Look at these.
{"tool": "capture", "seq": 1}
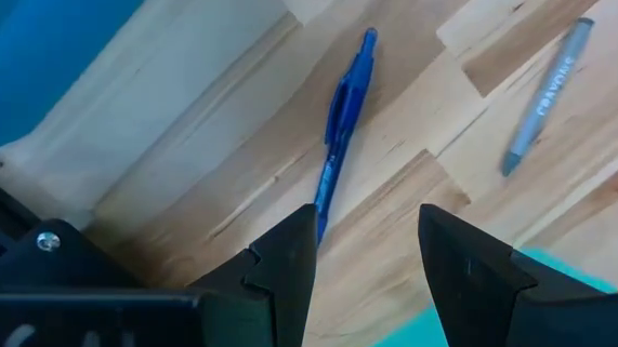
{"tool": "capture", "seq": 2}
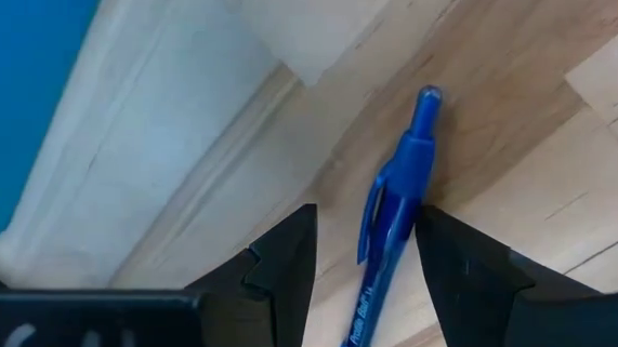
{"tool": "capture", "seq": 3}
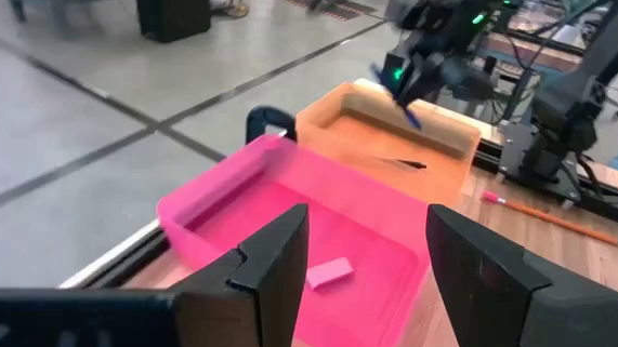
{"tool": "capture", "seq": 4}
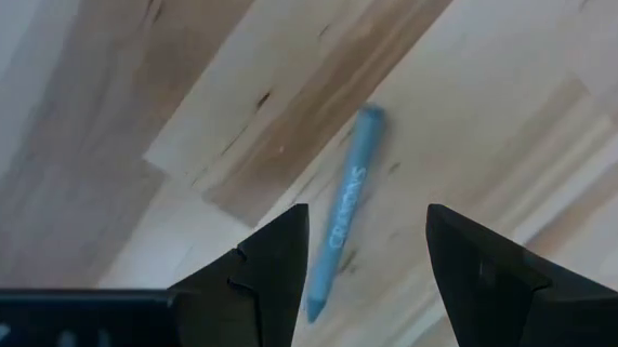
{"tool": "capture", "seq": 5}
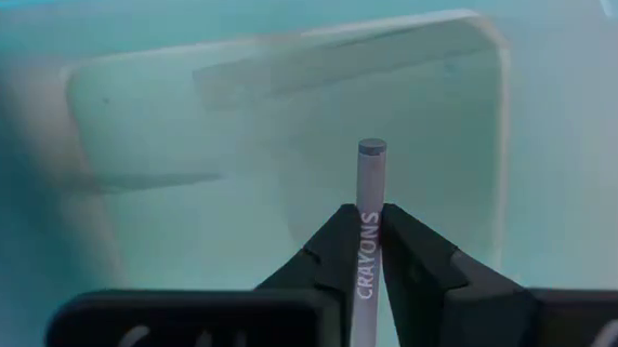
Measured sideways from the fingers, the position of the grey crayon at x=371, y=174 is 2 mm left.
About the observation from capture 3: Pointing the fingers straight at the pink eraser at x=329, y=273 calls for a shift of 24 mm left and 188 mm down.
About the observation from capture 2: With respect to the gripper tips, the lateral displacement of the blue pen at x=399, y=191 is 6 mm right.
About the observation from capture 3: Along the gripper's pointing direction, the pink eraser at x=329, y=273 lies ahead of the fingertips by 217 mm.
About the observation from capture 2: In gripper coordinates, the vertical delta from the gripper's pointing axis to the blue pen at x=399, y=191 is 13 mm up.
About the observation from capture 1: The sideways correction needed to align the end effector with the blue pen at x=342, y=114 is 10 mm left.
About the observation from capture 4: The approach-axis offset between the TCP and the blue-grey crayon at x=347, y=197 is 13 mm.
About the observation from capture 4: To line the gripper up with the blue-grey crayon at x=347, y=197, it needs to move 8 mm left.
